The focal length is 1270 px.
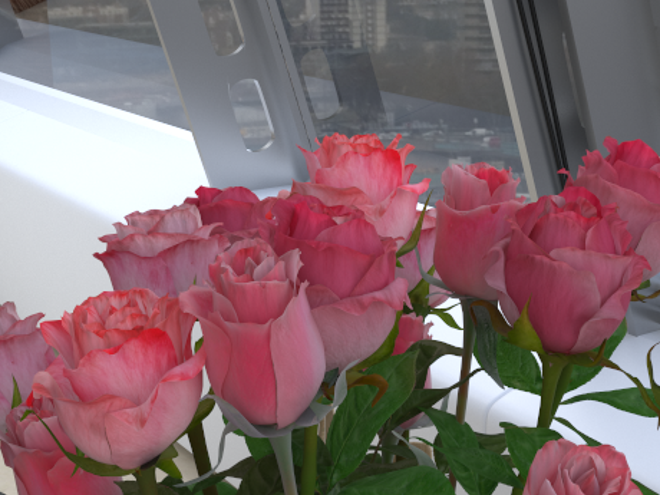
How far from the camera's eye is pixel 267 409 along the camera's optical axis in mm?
425

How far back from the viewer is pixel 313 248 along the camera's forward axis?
444 millimetres

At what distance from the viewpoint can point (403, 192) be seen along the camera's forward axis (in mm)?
516

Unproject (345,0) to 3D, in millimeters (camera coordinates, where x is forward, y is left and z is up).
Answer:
(3218, -39, 626)

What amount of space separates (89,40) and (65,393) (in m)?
4.71

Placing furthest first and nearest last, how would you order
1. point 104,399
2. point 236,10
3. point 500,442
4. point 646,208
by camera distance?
point 236,10, point 500,442, point 646,208, point 104,399

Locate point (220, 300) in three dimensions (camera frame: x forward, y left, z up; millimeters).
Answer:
(421, 36, -17)

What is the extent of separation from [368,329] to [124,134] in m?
4.40

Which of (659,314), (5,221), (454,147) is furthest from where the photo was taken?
(5,221)

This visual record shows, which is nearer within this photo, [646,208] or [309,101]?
[646,208]

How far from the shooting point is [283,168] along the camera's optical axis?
380cm

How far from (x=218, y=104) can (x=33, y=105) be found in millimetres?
2091

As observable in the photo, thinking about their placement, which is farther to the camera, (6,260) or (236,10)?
(6,260)

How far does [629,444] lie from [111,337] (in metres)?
1.82

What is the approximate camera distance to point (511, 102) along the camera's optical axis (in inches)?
88.6

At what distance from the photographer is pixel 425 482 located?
488 millimetres

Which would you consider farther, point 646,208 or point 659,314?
point 659,314

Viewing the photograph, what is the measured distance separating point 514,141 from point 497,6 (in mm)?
714

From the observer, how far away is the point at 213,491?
60cm

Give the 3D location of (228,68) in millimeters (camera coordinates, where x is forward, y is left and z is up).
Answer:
(3637, 285, 510)

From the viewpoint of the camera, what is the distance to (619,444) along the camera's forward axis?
7.00ft

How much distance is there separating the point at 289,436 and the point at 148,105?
442 cm

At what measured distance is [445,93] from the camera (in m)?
3.01
